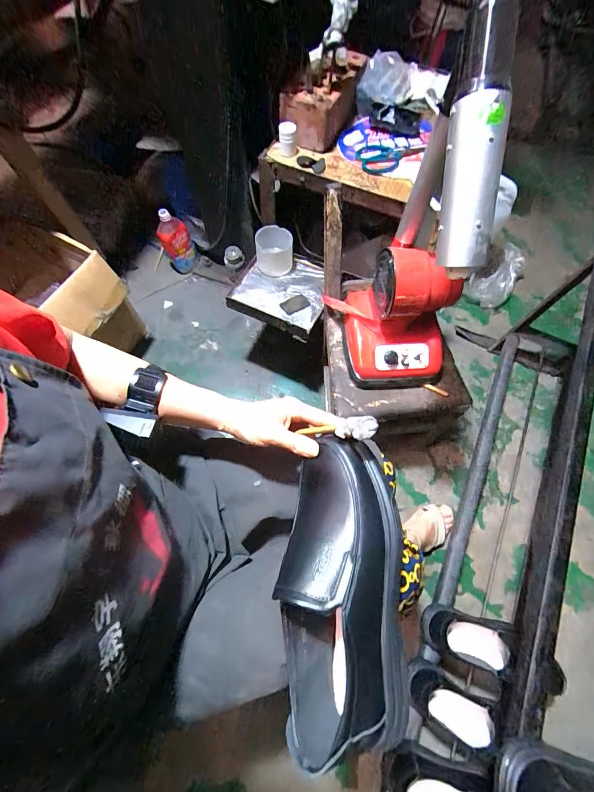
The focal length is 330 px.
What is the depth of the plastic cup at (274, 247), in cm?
81.3
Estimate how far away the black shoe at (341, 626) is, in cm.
33.0
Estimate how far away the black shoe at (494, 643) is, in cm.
66.5
